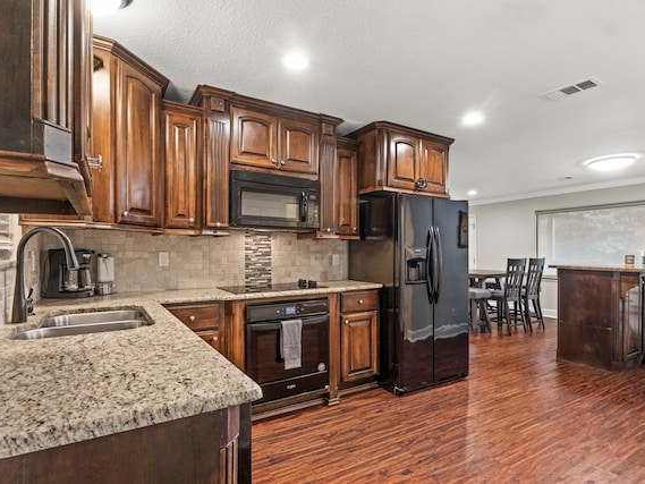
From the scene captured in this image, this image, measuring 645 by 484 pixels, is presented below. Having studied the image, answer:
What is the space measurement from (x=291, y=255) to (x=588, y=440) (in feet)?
8.22

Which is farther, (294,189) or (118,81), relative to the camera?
(294,189)

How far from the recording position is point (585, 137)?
3.56 meters

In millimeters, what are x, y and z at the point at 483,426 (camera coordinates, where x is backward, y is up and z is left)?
(-2489, -1250, -1089)

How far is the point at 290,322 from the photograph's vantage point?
2.68 m

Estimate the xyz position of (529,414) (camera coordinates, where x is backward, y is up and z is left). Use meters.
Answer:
(-2.67, -1.25, -1.51)

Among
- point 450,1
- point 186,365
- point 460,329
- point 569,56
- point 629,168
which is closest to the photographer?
point 186,365

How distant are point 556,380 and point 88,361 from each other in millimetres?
3766

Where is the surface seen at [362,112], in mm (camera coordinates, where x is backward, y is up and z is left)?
(-3005, 1047, -323)

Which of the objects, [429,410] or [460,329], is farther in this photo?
[460,329]

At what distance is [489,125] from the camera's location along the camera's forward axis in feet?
10.6

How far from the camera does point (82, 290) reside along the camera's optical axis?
235 cm

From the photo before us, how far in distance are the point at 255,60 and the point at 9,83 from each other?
1.84 metres

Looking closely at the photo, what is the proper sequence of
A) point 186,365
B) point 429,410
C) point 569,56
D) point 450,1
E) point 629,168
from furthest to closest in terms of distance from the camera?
point 629,168 > point 429,410 > point 569,56 > point 450,1 > point 186,365

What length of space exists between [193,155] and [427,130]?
2.07 metres

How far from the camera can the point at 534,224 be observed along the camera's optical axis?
673 centimetres

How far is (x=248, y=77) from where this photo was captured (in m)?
2.42

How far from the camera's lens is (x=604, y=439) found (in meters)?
2.31

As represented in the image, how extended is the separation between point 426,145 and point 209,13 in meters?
2.31

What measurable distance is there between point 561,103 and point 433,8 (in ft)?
5.47

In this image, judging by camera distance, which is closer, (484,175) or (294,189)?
(294,189)

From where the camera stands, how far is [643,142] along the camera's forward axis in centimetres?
368

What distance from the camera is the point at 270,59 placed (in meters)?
2.19
